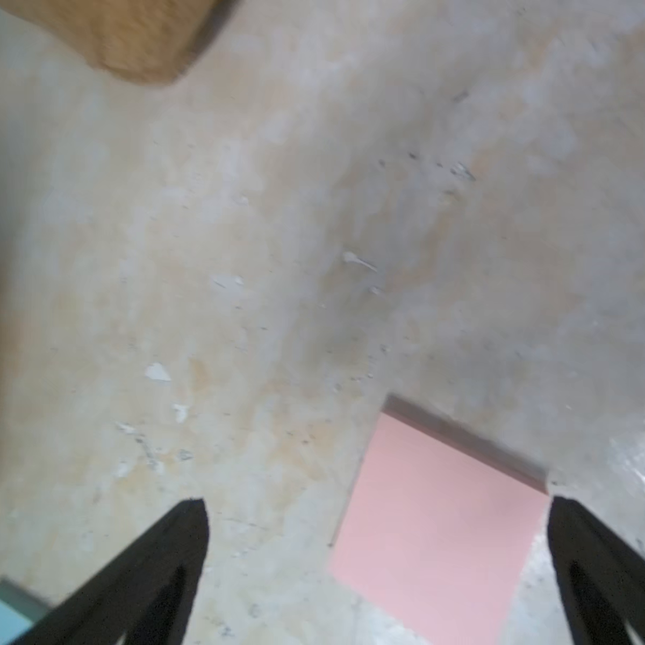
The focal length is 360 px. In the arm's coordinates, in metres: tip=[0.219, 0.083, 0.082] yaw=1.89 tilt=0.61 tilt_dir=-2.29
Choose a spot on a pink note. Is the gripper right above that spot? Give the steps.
Pink note: pixel (442, 520)
Spot straight below the gripper: (423, 442)
Gap right in the image ≈ 0.008 m
Gap up in the image ≈ -0.032 m
Image right, in the arm's axes = (cos(yaw), sin(yaw)) = (cos(1.89), sin(1.89)) = (-0.314, 0.949)
Image up, in the arm's axes = (-sin(yaw), cos(yaw)) = (-0.949, -0.314)
Move = gap right · image right + gap up · image up = 0.008 · (-0.314, 0.949) + (-0.032) · (-0.949, -0.314) = (0.028, 0.018) m
New position = tip + move = (0.219, 0.083) + (0.028, 0.018) = (0.247, 0.101) m
Distance to move = √(0.028² + 0.018²) = 0.033 m
Lined up (within 0.02 m)? 0.033 ≥ 0.02, so no
